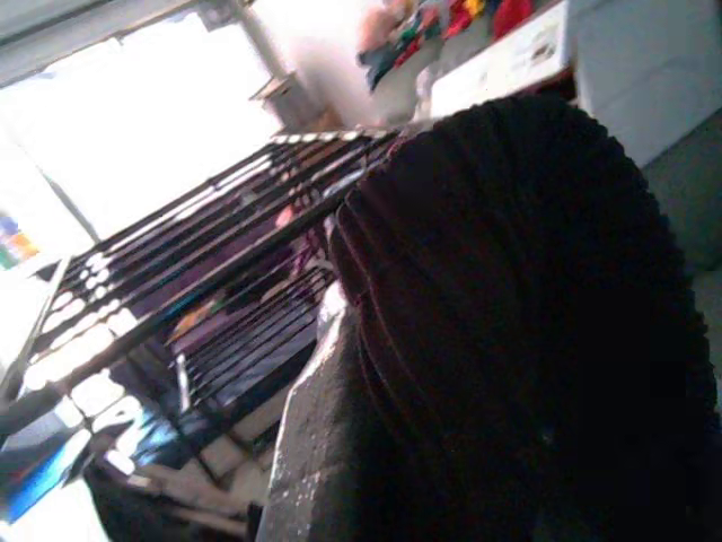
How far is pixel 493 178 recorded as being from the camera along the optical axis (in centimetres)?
6.2

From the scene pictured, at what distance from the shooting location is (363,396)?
5.4 centimetres

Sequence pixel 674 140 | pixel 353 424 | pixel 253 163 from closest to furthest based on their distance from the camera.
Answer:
pixel 353 424
pixel 674 140
pixel 253 163

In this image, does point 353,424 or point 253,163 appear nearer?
point 353,424

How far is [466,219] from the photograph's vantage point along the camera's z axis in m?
0.060

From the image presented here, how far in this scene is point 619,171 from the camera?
0.076 metres

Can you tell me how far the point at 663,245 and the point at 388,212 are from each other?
0.054 m

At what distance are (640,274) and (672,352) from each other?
0.053ft

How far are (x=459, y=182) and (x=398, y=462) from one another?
0.036 meters

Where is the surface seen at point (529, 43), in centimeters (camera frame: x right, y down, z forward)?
(24.4, -33.2, 65.0)

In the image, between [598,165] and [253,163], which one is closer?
[598,165]

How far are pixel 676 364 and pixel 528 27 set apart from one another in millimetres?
711

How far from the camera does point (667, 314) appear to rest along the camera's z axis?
0.081 metres

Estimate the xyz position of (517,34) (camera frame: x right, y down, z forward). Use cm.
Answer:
(23.5, -35.9, 67.7)

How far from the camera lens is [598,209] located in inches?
2.99

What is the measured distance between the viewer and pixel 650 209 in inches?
3.09

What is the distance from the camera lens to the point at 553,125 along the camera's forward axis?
0.230 ft

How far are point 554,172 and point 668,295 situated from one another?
1.30 inches

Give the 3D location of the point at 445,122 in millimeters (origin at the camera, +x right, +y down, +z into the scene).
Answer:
(11, -21, 62)

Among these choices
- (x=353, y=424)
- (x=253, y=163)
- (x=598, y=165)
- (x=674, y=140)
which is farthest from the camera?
(x=253, y=163)

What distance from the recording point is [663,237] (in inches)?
3.13
